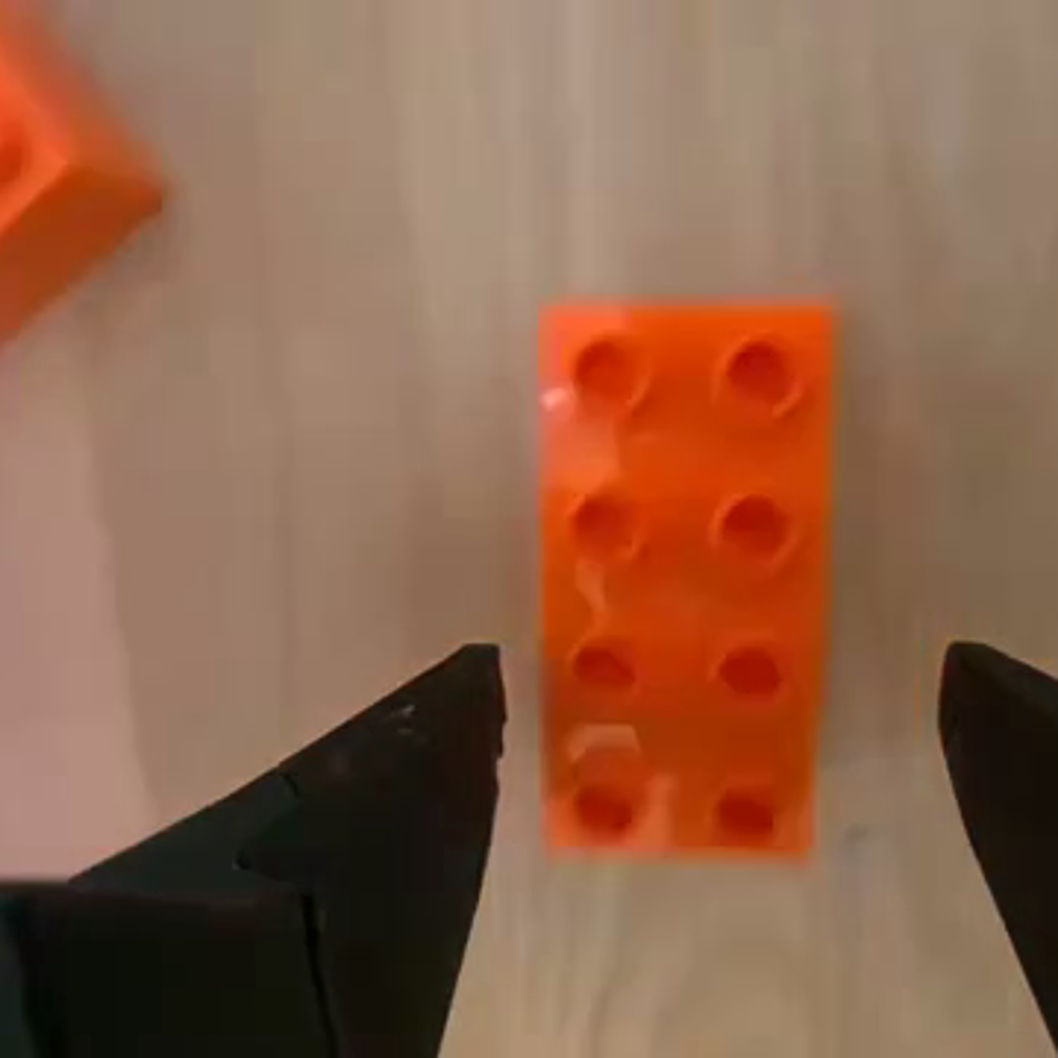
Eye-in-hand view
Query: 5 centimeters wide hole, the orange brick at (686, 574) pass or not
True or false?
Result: true
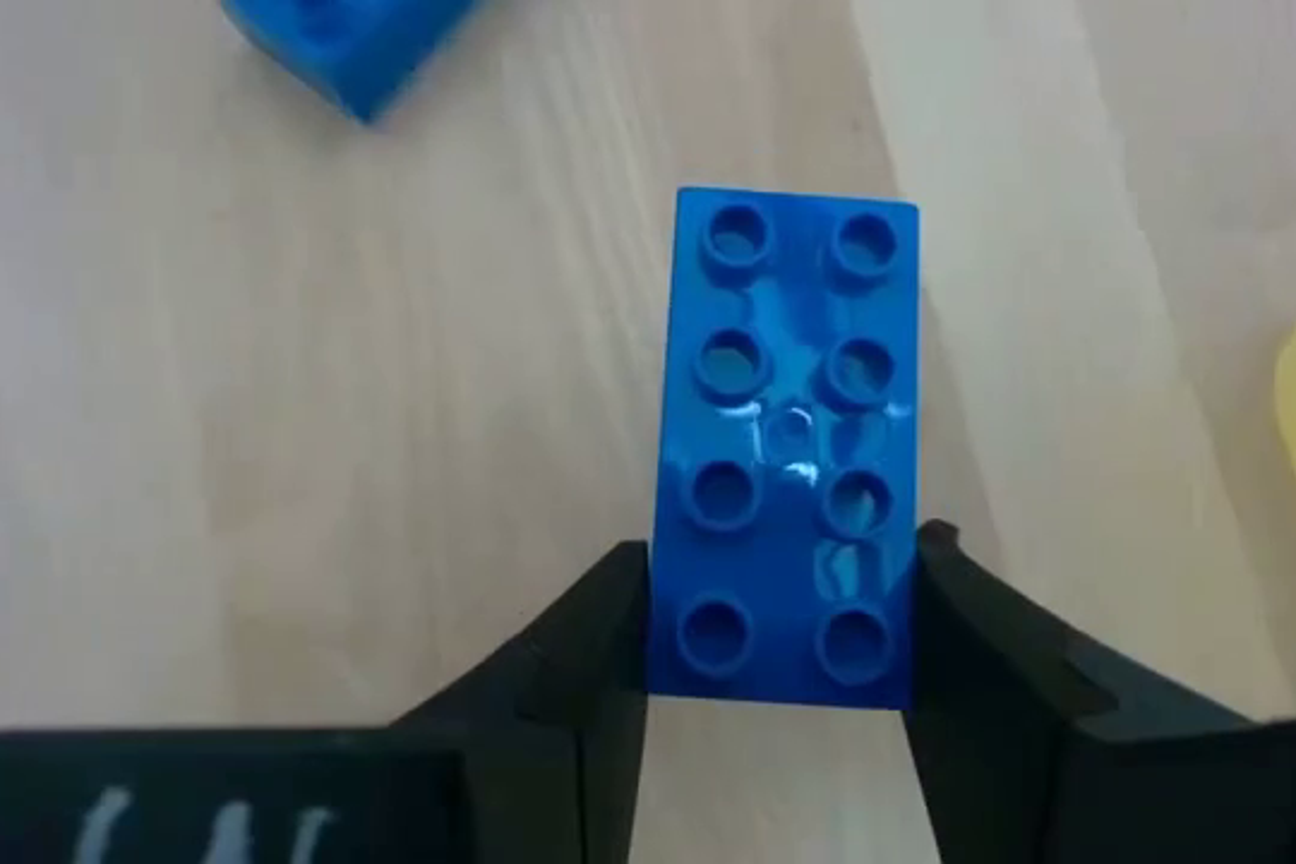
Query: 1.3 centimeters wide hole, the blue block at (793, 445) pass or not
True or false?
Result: false
